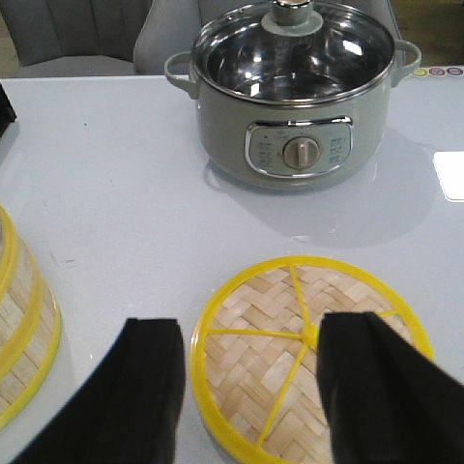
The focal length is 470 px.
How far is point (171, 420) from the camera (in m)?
0.09
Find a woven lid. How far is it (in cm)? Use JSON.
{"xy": [253, 355], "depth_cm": 42.6}
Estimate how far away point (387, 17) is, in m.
0.82
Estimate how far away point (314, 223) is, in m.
0.57
